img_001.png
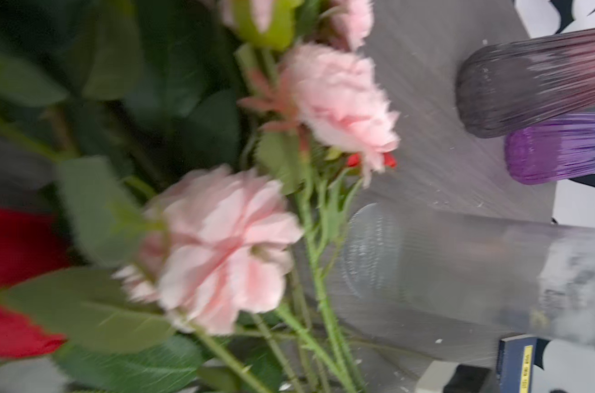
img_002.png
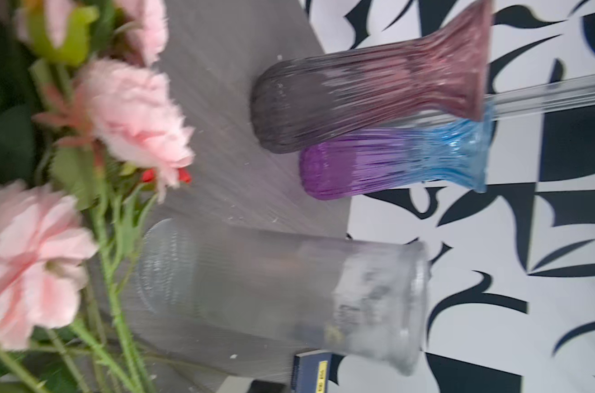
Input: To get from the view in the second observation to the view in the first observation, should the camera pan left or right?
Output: left
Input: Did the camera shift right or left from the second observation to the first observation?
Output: left
